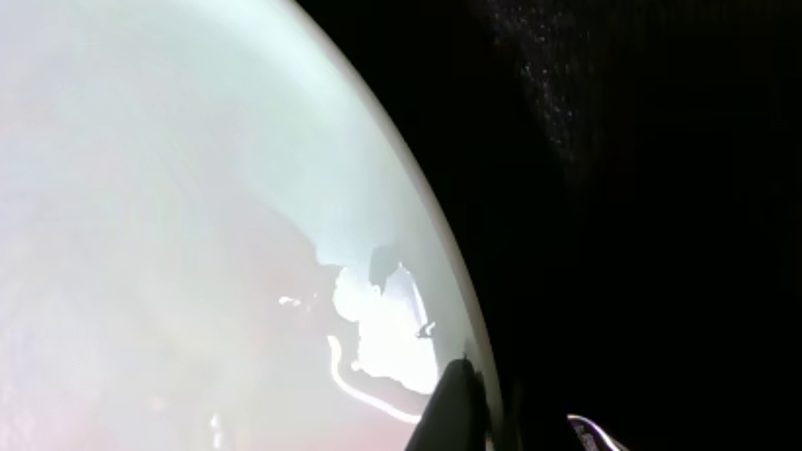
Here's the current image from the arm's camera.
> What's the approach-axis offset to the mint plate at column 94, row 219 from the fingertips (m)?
Approx. 0.036 m.
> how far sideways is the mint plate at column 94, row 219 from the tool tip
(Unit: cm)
Something like 7.5 cm to the left.
